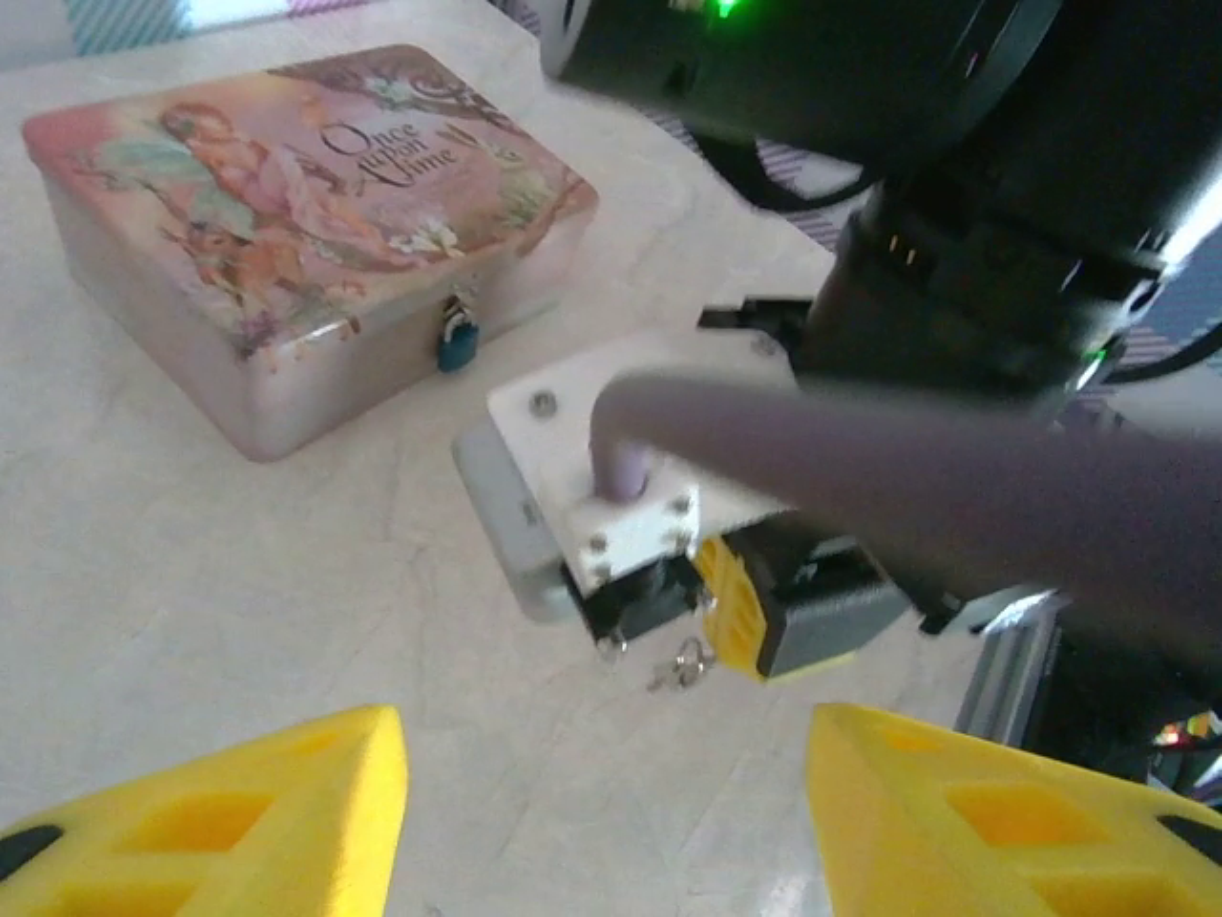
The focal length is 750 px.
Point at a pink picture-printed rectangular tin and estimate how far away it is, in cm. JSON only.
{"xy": [308, 234], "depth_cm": 36.0}
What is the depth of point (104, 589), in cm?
32.0
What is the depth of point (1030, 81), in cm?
11.8
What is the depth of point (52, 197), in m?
0.35
